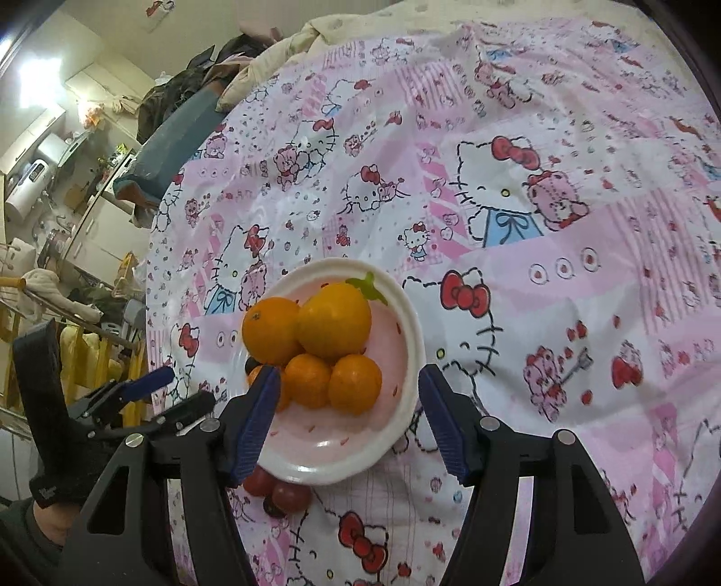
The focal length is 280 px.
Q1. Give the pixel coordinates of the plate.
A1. [408, 383]

